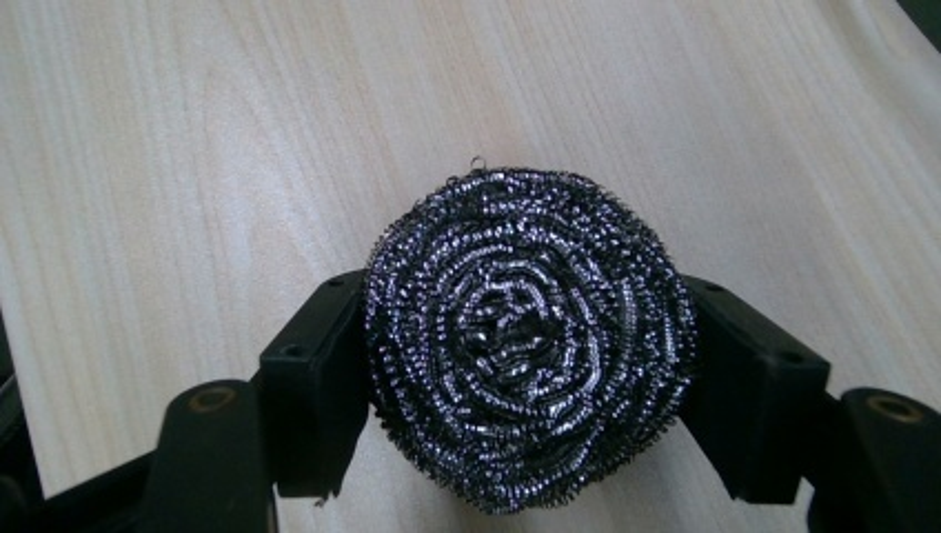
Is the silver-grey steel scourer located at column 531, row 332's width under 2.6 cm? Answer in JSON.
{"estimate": false}

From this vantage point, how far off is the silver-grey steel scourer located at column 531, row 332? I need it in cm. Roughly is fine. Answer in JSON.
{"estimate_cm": 8}

